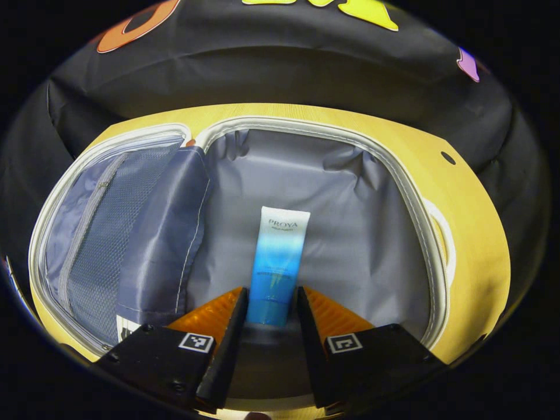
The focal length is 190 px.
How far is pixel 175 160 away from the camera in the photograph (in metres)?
0.141

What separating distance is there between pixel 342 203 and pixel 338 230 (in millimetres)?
38

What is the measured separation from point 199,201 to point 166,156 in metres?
0.085

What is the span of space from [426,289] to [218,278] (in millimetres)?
174

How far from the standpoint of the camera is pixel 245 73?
0.298 m

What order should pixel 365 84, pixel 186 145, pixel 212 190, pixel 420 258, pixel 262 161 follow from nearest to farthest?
pixel 420 258 → pixel 186 145 → pixel 212 190 → pixel 262 161 → pixel 365 84

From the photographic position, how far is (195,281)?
132 millimetres

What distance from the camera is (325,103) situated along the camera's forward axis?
0.377 m

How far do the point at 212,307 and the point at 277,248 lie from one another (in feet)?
0.240

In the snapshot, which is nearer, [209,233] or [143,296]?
[143,296]

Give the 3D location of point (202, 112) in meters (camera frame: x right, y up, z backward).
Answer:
(-0.174, 0.251, -0.341)

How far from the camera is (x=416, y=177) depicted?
0.271m

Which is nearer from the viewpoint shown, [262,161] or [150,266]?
[150,266]

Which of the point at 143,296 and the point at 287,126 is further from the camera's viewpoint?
the point at 287,126

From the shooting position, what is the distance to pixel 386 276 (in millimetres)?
141

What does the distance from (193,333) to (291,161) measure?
21.8 cm

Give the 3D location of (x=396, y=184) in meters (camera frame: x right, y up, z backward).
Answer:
(0.116, 0.029, -0.158)

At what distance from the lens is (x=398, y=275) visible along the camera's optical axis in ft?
0.432

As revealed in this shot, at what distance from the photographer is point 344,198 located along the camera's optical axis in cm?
20.6

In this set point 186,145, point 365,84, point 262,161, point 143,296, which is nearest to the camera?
point 143,296

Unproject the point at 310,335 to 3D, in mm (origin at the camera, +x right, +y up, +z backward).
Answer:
(16, -71, -73)

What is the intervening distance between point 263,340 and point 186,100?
526mm

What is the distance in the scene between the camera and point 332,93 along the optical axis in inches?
13.69
